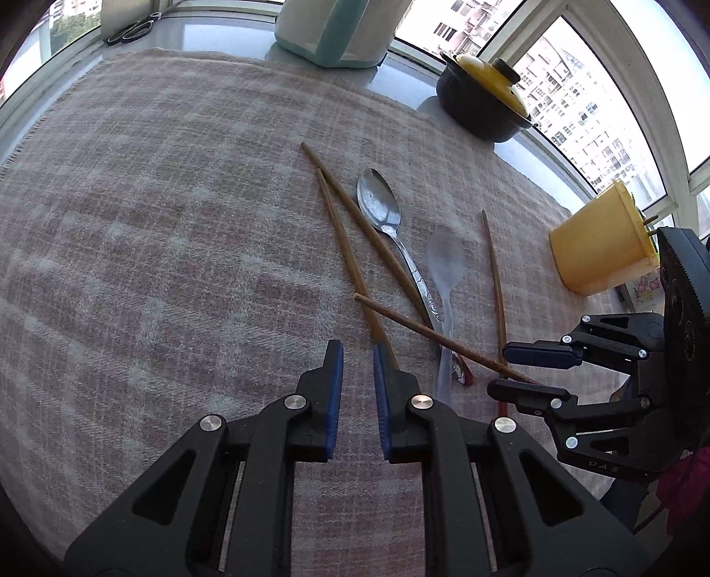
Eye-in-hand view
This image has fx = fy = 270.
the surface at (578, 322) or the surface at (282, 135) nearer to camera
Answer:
The surface at (282, 135).
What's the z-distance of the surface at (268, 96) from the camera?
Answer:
20.9cm.
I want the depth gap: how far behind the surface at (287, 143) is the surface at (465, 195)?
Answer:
6.2cm.
